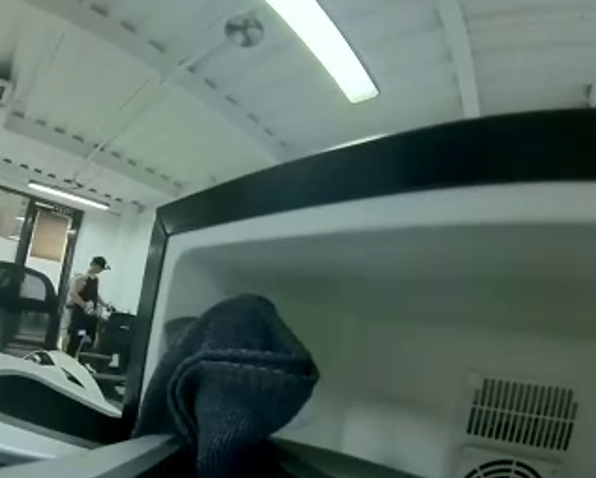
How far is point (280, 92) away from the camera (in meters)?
2.26

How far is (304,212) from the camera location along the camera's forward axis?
3.74 inches

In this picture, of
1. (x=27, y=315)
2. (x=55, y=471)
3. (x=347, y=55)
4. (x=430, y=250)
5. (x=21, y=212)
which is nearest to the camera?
(x=55, y=471)

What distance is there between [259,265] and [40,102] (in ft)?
10.99

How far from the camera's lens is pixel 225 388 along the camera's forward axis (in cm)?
8.2

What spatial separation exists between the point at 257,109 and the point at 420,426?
2.64 metres

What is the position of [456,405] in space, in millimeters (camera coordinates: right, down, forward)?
(142, 131, 210)

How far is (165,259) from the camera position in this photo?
5.36 inches

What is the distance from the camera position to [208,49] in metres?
1.75

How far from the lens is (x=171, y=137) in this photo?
9.179 ft

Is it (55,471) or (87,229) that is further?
(87,229)

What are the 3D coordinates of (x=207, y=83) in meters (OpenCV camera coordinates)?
(-0.664, -1.287, 2.152)

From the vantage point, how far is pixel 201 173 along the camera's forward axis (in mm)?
3492

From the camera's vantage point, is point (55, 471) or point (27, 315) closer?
point (55, 471)

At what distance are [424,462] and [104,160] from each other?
3853mm

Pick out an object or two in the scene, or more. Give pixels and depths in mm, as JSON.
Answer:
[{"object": "dark blue cloth", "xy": [225, 368], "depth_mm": 85}]

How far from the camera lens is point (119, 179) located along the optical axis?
3308 mm

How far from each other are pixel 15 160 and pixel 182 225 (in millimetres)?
4654
